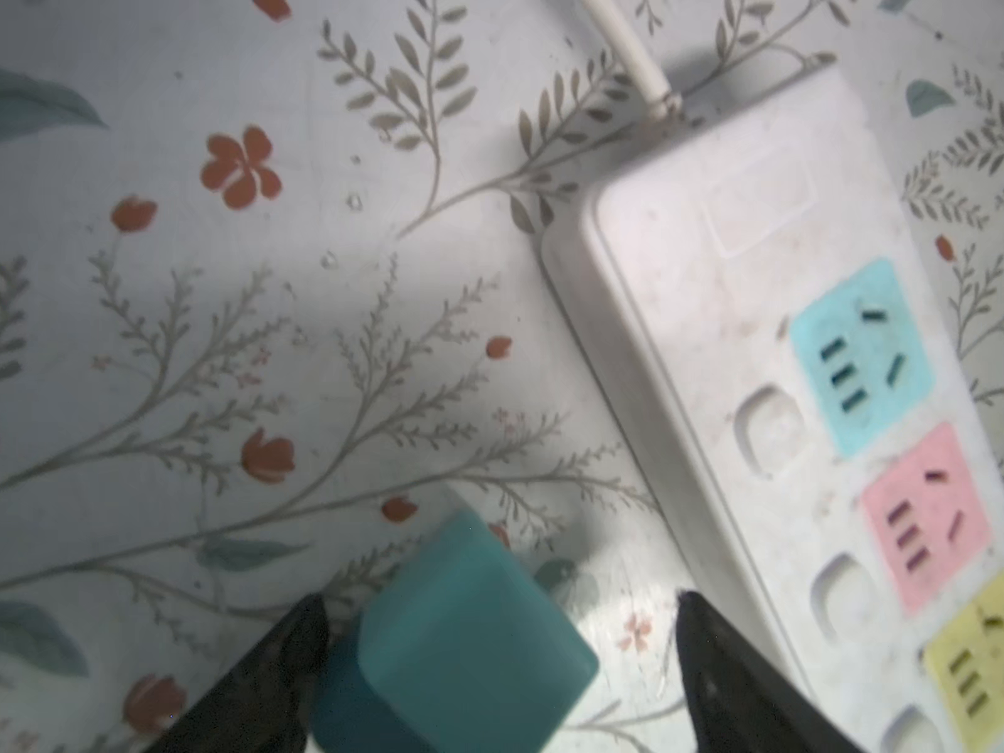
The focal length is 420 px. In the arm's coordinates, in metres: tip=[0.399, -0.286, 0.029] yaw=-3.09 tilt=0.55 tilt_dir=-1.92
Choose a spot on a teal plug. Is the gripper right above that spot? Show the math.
Teal plug: pixel (470, 645)
Going straight down, the gripper lands at: (497, 621)
Gap right in the image: about -0.008 m
Gap up in the image: about 0.002 m
Image right, in the arm's axes = (cos(yaw), sin(yaw)) = (cos(-3.09), sin(-3.09)) = (-0.999, -0.052)
Image up, in the arm's axes = (-sin(yaw), cos(yaw)) = (0.052, -0.999)
Move = gap right * image right + gap up * image up = -0.008 * (-0.999, -0.052) + 0.002 * (0.052, -0.999) = (0.008, -0.002) m
New position = tip + move = (0.399, -0.286) + (0.008, -0.002) = (0.407, -0.288) m
Distance to move = sqrt(0.008^2 + (-0.002)^2) = 0.008 m
Lined up (within 0.02 m)? 0.008 < 0.02, so yes
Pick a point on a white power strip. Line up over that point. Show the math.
White power strip: pixel (811, 391)
Going straight down, the gripper lands at: (497, 621)
Gap right in the image: about 0.069 m
Gap up in the image: about 0.048 m
Image right, in the arm's axes = (cos(yaw), sin(yaw)) = (cos(-3.09), sin(-3.09)) = (-0.999, -0.052)
Image up, in the arm's axes = (-sin(yaw), cos(yaw)) = (0.052, -0.999)
Move = gap right * image right + gap up * image up = 0.069 * (-0.999, -0.052) + 0.048 * (0.052, -0.999) = (-0.066, -0.052) m
New position = tip + move = (0.399, -0.286) + (-0.066, -0.052) = (0.333, -0.338) m
Distance to move = sqrt((-0.066)^2 + (-0.052)^2) = 0.084 m
Lined up before the move (within 0.02 m)? 0.084 >= 0.02, so no
